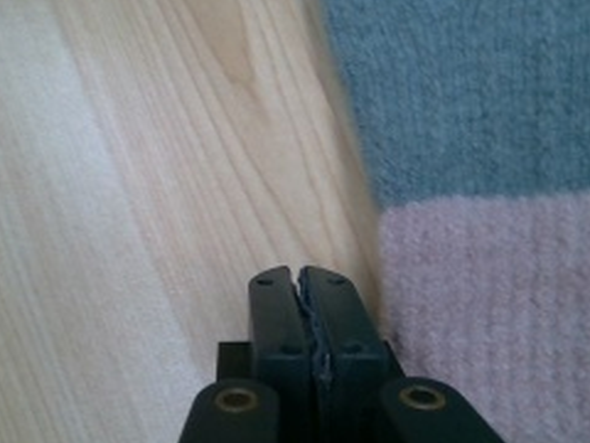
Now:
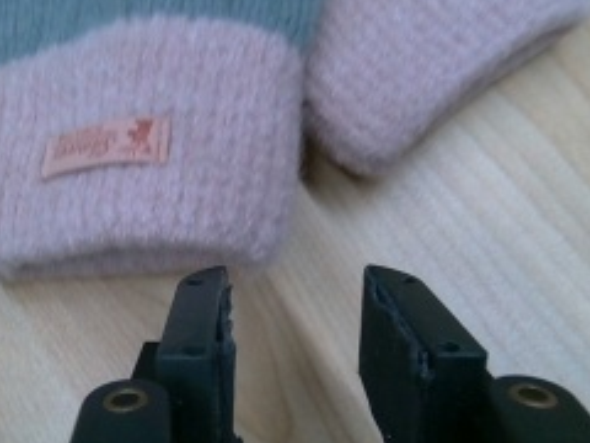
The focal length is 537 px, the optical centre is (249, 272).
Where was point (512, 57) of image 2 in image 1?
out of view
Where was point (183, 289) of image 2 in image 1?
on the gripper
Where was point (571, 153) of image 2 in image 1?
out of view
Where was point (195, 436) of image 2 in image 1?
on the gripper
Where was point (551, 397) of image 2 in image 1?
on the gripper
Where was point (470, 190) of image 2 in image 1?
out of view
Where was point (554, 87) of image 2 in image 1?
out of view
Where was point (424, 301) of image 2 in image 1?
on the gripper
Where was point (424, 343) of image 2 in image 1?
on the gripper
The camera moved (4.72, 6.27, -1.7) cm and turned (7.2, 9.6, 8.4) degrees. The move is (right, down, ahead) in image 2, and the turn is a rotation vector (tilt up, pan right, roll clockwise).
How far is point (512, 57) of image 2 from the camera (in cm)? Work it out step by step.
Same point in image 1: out of view, so can't triangulate
Depth ≈ 12.9 cm
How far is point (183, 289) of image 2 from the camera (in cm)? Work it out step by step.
Same point in image 1: it moves with the camera, so can't triangulate
Depth ≈ 9.1 cm
